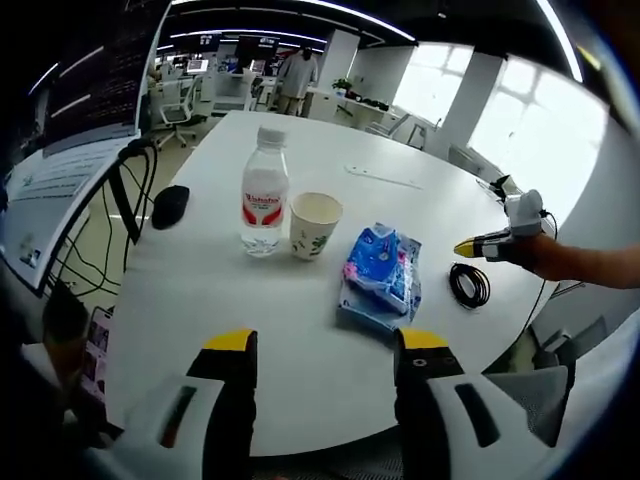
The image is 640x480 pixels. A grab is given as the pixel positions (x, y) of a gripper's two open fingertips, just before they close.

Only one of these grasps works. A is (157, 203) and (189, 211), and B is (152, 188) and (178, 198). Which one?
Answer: A

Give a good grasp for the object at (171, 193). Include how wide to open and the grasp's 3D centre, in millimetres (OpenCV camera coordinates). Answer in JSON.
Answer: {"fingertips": [[151, 209], [191, 210]], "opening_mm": 87, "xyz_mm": [-272, -52, 293]}

